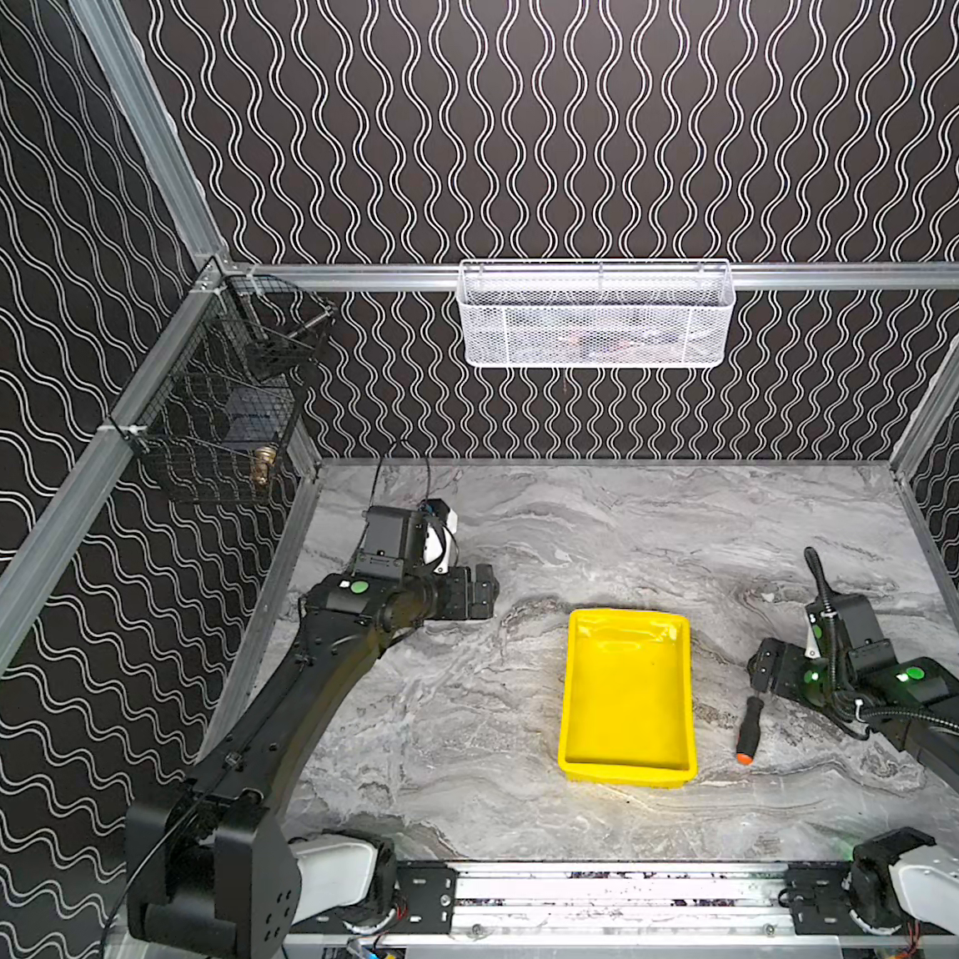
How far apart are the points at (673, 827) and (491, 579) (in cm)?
40.5
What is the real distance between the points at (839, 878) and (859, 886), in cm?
9.4
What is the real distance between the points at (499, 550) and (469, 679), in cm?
24.3
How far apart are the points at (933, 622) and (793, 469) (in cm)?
37.3
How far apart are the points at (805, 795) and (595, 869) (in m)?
0.298
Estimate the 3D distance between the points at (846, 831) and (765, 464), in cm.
68.3
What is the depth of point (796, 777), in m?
0.854
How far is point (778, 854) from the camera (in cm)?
79.7
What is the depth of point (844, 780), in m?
0.852
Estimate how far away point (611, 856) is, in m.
0.795
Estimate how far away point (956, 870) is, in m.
0.599
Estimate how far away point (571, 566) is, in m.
1.077
